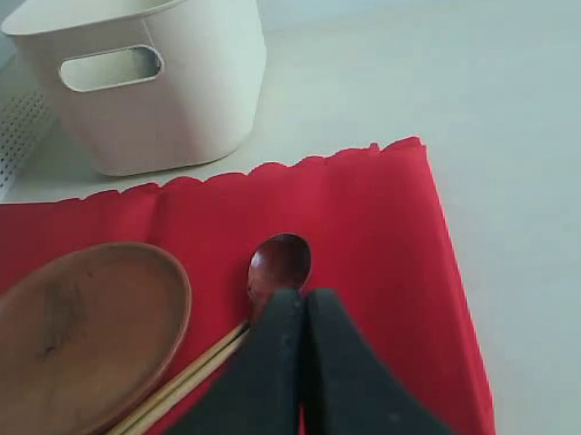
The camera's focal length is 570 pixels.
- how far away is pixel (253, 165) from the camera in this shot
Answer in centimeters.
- 47.1 cm from the camera.
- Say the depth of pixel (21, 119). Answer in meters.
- Approximately 0.559 m.
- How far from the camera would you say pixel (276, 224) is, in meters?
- Maybe 0.399 m.
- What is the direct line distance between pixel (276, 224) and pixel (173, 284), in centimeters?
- Approximately 8.1 cm.
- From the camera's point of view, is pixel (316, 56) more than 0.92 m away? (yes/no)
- No
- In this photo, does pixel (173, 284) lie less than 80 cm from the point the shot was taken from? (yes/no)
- Yes
